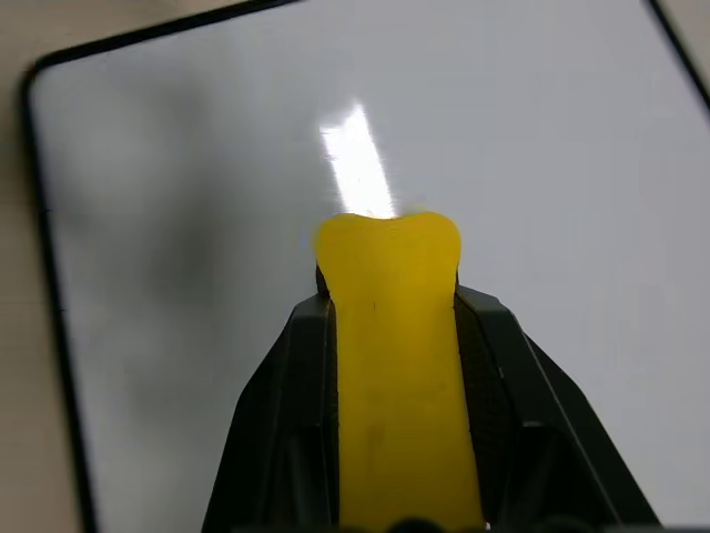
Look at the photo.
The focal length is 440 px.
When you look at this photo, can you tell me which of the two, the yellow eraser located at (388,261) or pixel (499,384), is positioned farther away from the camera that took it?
the yellow eraser located at (388,261)
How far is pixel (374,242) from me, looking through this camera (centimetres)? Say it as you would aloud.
ten centimetres
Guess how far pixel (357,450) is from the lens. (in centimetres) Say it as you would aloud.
seven centimetres
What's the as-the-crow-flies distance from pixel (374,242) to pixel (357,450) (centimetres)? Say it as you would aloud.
four centimetres
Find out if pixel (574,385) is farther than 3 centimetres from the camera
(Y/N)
Y
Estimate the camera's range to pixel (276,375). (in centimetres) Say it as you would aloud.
seven centimetres
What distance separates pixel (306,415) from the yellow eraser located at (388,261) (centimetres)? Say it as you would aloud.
four centimetres
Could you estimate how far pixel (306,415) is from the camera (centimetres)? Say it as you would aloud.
six centimetres
